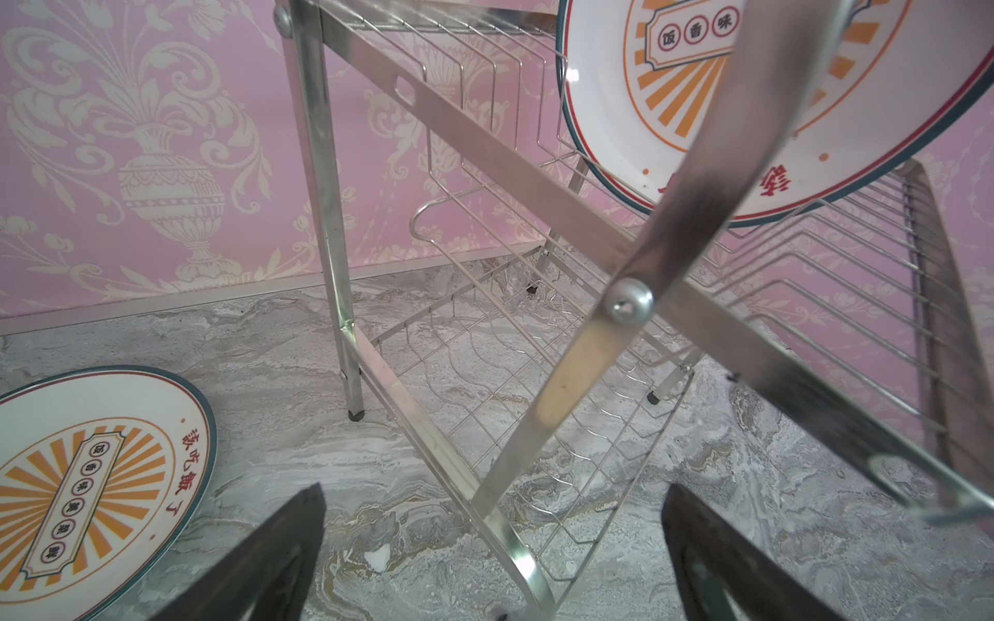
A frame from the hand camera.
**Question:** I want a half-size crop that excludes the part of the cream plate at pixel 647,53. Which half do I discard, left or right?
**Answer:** Right

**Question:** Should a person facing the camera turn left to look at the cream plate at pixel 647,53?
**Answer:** Yes

